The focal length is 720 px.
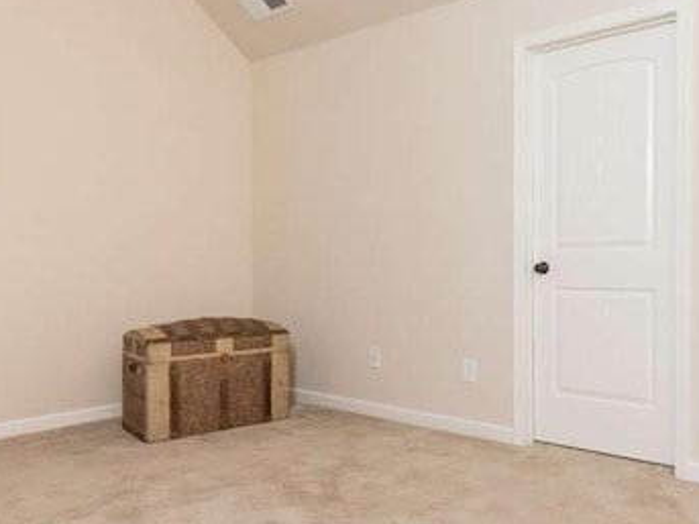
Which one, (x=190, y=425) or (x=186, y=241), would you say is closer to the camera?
(x=190, y=425)

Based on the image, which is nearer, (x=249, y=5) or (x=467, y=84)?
(x=467, y=84)

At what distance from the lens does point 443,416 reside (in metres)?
3.69

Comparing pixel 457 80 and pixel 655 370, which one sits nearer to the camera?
pixel 655 370

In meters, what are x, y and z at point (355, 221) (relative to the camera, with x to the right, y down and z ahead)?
(0.05, -0.23, 4.16)

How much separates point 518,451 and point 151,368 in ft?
5.95

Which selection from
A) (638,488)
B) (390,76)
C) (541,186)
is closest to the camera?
(638,488)

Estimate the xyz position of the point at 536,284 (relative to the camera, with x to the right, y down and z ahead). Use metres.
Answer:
(0.89, 0.11, 3.35)

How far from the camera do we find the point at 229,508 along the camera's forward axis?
2.61 metres

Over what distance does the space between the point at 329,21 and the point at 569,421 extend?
2532mm

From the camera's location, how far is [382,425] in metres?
3.84

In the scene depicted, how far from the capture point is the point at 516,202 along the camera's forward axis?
3.34 metres

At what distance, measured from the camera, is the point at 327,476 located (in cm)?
296

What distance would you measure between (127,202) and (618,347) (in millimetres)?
2801

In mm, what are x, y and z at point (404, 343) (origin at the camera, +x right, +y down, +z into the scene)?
(305, 440, 3893)

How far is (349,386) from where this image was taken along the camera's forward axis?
4.22 m

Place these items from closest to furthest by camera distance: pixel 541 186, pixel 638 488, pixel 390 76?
pixel 638 488
pixel 541 186
pixel 390 76

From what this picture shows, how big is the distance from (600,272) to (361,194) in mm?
1512

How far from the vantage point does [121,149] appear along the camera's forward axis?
424 centimetres

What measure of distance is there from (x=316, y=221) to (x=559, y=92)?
172 cm

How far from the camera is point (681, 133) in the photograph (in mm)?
2742

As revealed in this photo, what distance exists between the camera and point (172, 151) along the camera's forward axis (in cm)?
444

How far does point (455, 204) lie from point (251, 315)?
1792mm
